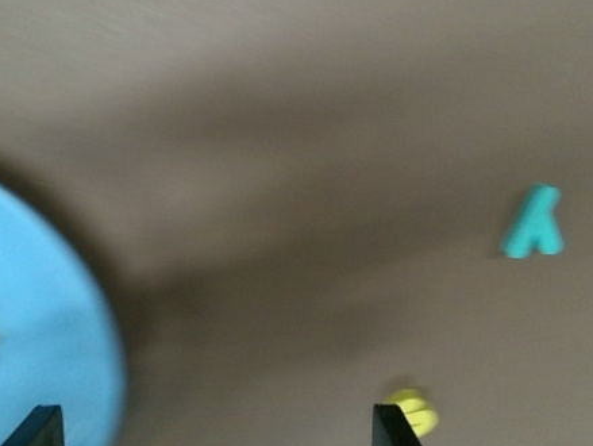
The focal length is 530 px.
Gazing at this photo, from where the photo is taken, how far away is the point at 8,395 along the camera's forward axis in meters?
0.228

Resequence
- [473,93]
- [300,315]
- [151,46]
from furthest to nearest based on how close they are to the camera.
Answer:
[300,315]
[473,93]
[151,46]

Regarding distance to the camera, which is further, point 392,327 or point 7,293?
point 392,327

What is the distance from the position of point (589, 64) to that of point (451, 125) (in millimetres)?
62

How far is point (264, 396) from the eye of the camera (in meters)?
0.257

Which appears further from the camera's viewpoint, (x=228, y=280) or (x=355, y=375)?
(x=355, y=375)

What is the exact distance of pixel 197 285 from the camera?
23.3 cm

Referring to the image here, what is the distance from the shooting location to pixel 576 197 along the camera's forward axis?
0.813 feet

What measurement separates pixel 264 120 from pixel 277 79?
0.058ft

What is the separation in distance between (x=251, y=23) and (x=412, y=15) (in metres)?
0.064

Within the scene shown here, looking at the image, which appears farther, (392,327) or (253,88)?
(392,327)

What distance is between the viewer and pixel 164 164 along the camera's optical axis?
214mm

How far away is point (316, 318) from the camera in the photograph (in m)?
0.248

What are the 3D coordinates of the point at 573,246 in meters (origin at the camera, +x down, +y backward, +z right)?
(0.011, -0.256, 0.129)

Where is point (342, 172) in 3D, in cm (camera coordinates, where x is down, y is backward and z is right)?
(-2.2, -22.7, 1.9)

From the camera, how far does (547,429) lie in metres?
0.289

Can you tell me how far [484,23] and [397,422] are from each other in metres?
0.161

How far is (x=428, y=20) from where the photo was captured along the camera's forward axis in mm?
213

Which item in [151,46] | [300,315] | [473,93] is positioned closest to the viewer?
[151,46]

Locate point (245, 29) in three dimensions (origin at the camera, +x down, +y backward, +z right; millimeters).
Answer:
(-76, -203, -20)

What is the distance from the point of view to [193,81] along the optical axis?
0.676 ft

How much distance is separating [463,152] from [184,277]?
0.440ft

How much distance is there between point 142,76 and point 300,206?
0.085m
